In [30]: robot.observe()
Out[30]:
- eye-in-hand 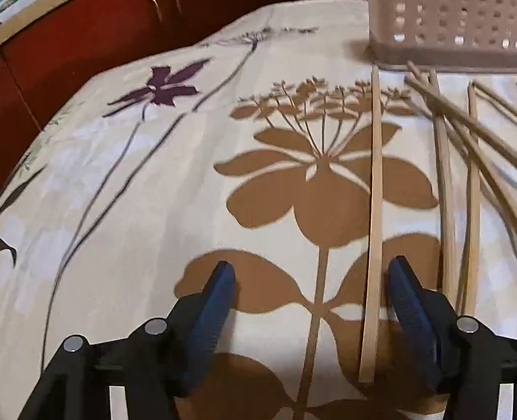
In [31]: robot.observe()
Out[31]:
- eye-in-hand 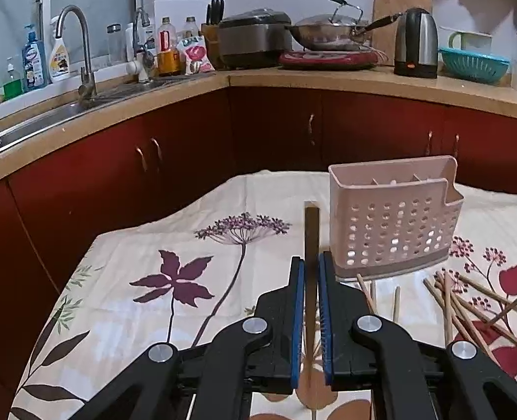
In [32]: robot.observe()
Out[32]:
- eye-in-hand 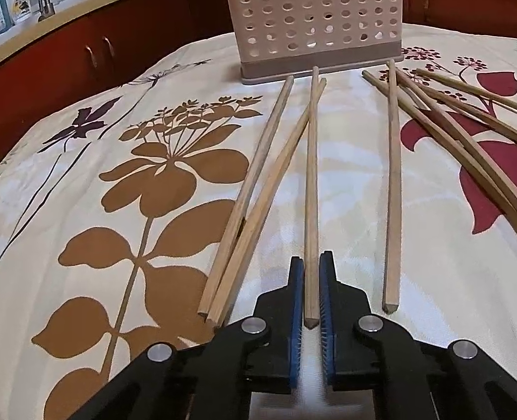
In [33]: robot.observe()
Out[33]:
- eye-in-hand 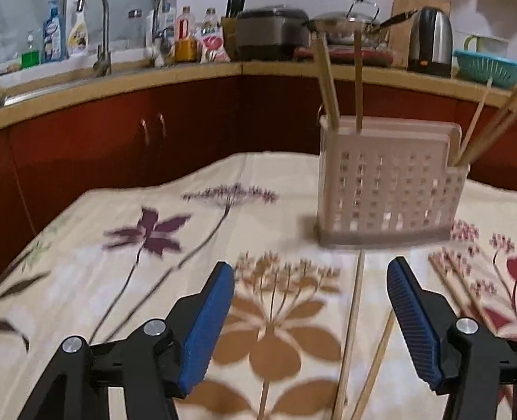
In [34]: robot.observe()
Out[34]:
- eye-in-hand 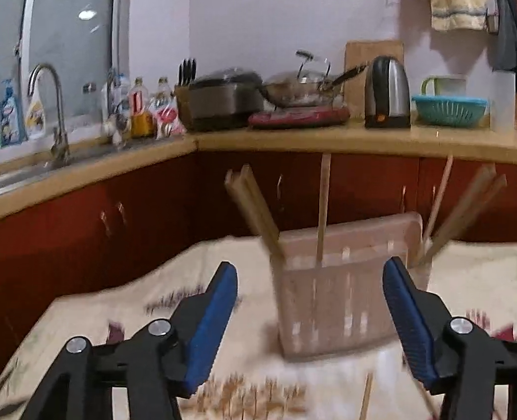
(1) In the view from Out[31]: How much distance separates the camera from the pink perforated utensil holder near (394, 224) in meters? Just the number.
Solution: 0.338
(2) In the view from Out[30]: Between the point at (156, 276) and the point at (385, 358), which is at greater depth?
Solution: point at (156, 276)
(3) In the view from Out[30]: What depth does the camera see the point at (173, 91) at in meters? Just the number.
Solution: 0.282
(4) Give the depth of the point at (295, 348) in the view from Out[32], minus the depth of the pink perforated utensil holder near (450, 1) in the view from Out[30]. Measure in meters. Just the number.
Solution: -0.090
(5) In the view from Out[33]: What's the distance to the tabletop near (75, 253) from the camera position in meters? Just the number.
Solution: 0.352
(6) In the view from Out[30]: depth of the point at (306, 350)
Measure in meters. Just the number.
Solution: 0.112
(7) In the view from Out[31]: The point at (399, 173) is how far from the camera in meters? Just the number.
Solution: 0.365
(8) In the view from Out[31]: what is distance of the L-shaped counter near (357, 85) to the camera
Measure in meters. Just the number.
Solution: 0.744
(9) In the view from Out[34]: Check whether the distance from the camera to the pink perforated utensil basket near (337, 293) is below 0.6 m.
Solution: yes
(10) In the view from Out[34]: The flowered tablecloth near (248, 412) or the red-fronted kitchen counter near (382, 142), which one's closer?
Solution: flowered tablecloth
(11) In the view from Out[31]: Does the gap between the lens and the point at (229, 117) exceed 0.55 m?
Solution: yes
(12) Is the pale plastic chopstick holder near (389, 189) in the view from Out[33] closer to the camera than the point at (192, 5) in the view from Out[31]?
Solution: yes
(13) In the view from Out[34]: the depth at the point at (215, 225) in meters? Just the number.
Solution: 1.113
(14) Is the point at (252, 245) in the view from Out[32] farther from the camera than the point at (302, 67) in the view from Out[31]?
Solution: no
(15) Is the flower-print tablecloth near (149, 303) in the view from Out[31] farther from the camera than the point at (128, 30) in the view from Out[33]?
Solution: no
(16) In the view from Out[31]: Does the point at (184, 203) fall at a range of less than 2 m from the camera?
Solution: yes
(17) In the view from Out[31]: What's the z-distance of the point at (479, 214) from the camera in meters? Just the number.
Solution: 0.465
